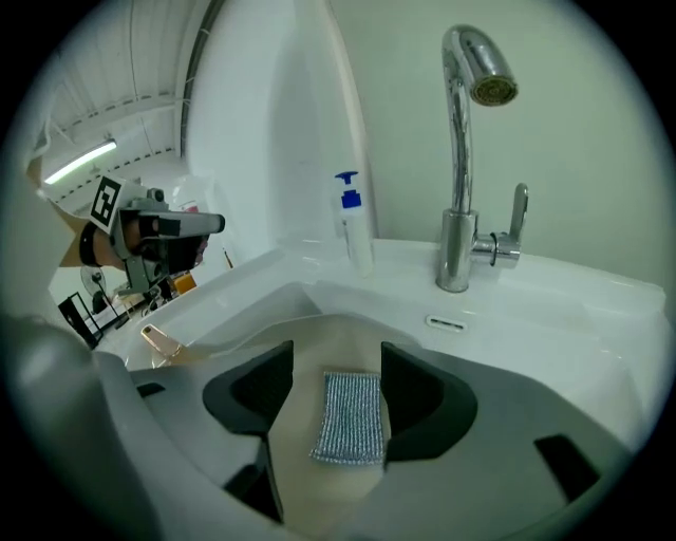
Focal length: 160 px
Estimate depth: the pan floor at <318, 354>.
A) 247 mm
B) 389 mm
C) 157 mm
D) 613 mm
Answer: A
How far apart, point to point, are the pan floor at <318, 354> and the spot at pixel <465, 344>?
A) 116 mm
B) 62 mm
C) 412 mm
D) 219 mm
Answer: D
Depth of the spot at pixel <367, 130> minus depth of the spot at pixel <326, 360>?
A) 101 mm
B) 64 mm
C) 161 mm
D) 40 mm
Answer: A
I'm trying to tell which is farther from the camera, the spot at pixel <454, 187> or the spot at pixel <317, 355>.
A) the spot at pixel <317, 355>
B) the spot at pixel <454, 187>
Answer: A
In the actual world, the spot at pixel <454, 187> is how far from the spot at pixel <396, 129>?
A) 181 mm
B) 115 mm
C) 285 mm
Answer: C
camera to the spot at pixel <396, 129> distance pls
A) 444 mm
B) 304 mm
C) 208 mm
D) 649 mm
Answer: B
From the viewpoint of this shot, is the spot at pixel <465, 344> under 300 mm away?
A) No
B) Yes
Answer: B
